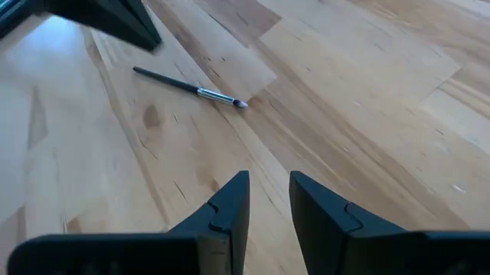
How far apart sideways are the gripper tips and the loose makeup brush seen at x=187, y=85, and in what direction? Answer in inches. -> 3 inches left
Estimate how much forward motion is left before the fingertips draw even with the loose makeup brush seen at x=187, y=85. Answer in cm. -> 14 centimeters
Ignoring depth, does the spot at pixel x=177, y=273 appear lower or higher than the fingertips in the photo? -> lower
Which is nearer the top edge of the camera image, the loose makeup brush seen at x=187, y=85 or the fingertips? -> the loose makeup brush seen at x=187, y=85
